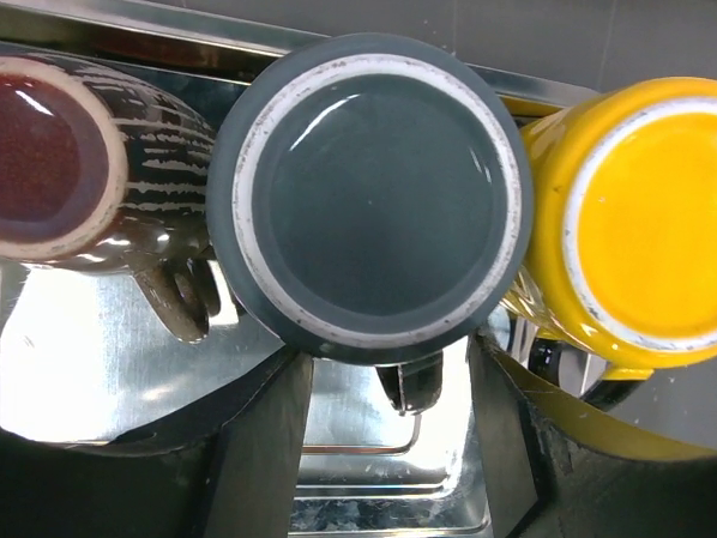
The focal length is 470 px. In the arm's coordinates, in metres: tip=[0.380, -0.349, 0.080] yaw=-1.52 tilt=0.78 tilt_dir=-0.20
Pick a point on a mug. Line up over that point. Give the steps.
Mug: pixel (642, 272)
Spot straight below the gripper: (389, 348)
Offset right in the image ≈ 0.063 m
Offset up in the image ≈ 0.026 m
Image right, in the arm's axes = (cos(yaw), sin(yaw)) = (cos(-1.52), sin(-1.52)) = (0.051, -0.999)
Image up, in the arm's axes = (-sin(yaw), cos(yaw)) = (0.999, 0.051)
Move = offset right · image right + offset up · image up = 0.063 · (0.051, -0.999) + 0.026 · (0.999, 0.051) = (0.029, -0.062) m
Target = tip + move = (0.380, -0.349) + (0.029, -0.062) = (0.409, -0.411) m
Distance to move = √(0.029² + (-0.062)²) = 0.068 m
Lined up before the move (within 0.02 m)? 0.068 ≥ 0.02, so no
